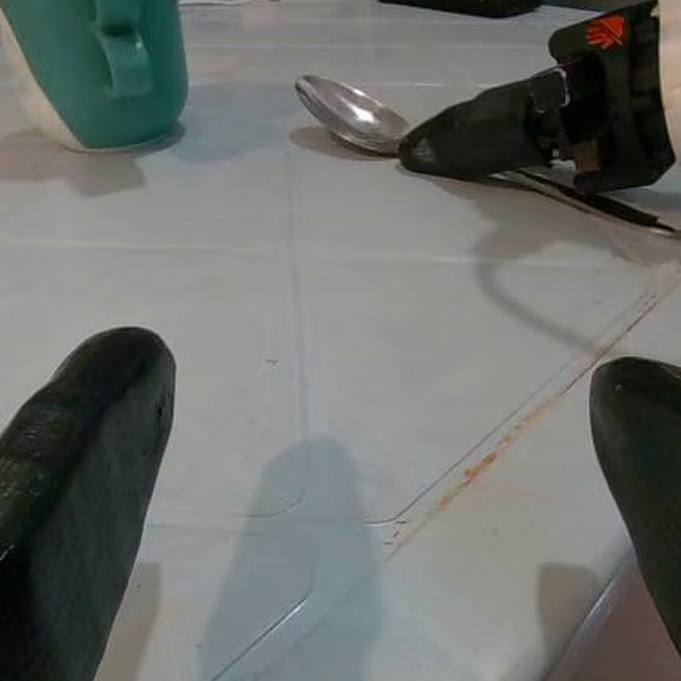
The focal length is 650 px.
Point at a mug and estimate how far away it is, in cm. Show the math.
Position in the image: (92, 48)
Edges: (8, 52), (184, 52)
Apparent span = 184 − 8 = 176 px
Real span ≈ 7.1 cm
Depth = focal length × real span / apparent span = 650 × 7.1 / 176 = 26.2 cm
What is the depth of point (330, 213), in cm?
24.5
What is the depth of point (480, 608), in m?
0.117
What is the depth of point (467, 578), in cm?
12.2
